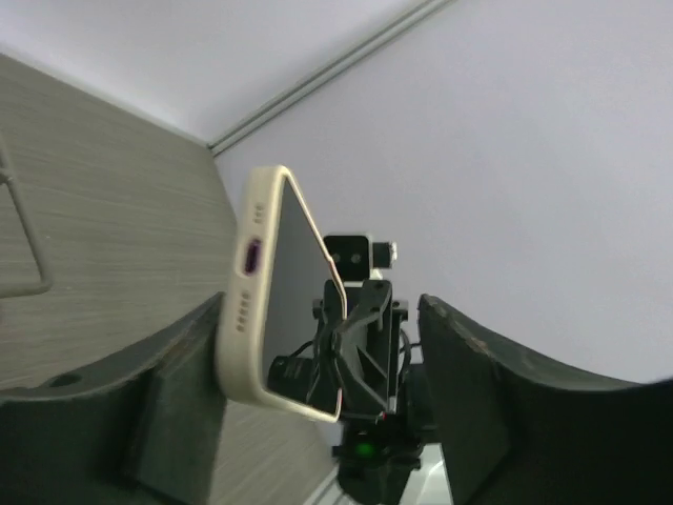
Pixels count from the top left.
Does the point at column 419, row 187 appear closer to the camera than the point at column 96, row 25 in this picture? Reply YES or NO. NO
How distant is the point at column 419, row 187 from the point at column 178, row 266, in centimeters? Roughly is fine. It's about 45 cm.
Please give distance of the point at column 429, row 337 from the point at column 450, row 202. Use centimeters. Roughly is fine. The distance is about 67 cm.
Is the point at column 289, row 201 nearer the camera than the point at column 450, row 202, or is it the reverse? The closer one is the point at column 289, row 201.
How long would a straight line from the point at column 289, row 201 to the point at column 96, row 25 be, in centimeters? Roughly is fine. Around 62 cm, point to point.
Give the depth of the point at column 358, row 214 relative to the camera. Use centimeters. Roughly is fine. Around 83 cm.
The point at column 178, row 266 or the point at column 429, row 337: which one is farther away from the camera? Farther: the point at column 178, row 266
